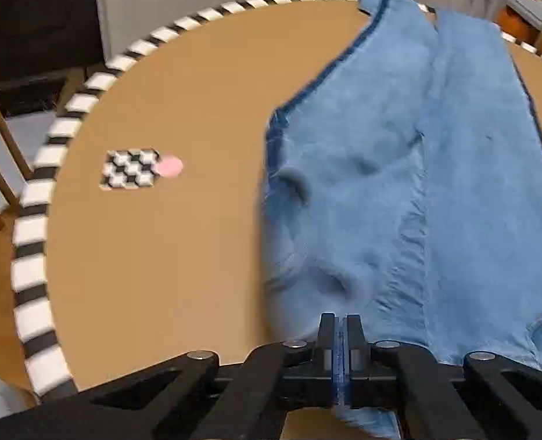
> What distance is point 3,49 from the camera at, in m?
1.600 metres.
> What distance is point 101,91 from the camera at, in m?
0.524 metres.
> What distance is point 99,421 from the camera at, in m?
0.067 metres.
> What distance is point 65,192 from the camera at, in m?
0.421 metres.
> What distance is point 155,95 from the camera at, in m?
0.524 metres.
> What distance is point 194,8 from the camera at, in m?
1.285 metres.
